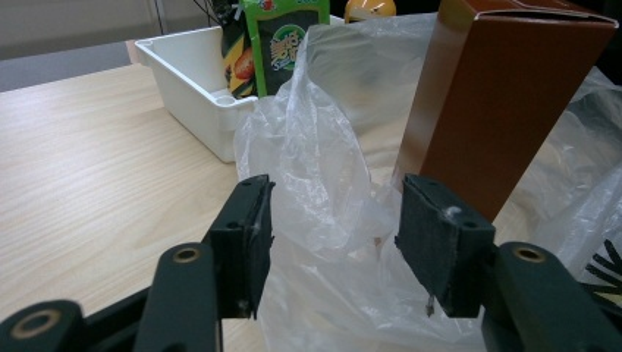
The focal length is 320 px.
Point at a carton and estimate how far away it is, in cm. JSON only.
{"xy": [515, 50], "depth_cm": 11.5}
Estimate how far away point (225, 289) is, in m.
0.07
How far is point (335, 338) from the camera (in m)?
0.20
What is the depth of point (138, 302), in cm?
6.5
